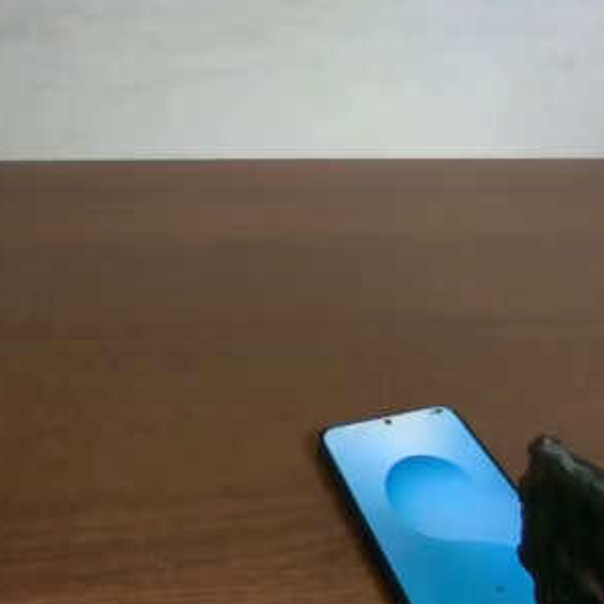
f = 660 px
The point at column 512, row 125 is 3.5 cm above the table.
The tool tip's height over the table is 17.0 cm.
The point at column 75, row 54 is 9.6 cm above the table.
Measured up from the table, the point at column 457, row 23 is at 12.8 cm.
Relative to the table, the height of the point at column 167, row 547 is 0.0 cm.
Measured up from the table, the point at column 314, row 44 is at 10.8 cm.
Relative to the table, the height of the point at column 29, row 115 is 4.2 cm.
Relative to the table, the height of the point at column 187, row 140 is 1.9 cm.
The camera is 24.8 cm above the table.
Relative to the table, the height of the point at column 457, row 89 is 6.9 cm.
